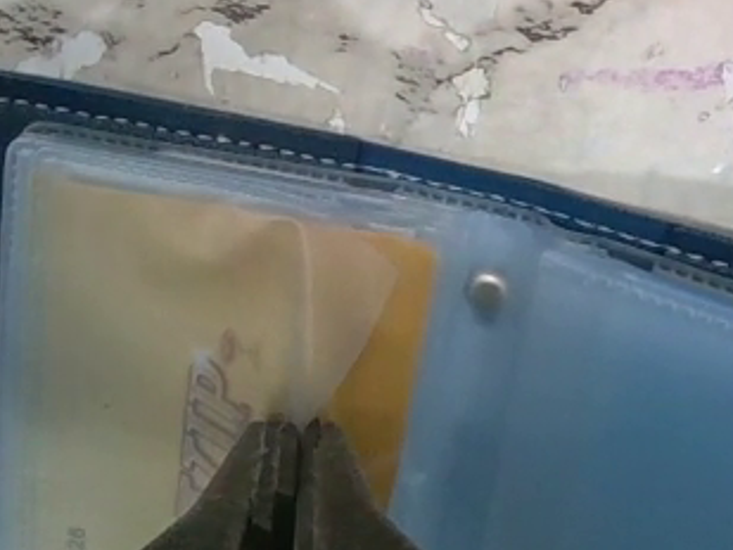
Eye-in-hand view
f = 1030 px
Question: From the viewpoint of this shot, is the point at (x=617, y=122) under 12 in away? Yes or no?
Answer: yes

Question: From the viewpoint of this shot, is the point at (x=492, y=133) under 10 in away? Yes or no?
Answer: yes

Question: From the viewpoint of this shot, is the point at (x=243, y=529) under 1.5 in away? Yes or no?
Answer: no

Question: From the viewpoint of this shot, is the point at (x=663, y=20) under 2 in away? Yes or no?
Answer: no

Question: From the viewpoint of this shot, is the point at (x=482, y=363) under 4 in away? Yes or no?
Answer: no

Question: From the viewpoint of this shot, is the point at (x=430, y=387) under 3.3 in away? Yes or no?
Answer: no

